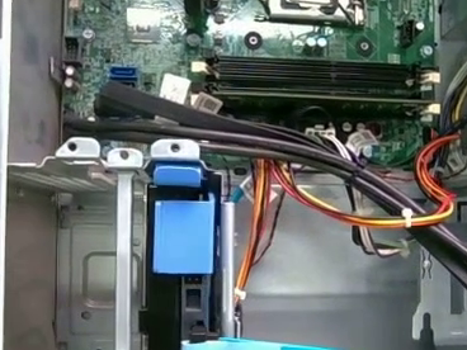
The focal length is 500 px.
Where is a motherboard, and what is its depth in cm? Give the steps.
Position in the image: (283, 9)
Endpoints: (65, 30), (434, 30)
Span in pixels = 434 - 65 = 369 px
Actual span: about 24.4 cm
Depth = focal length * actual span / span in pixels = 500 * 24.4 / 369 = 33.1 cm
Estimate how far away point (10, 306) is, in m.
0.236
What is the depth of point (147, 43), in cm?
32.0
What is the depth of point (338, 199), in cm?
34.6
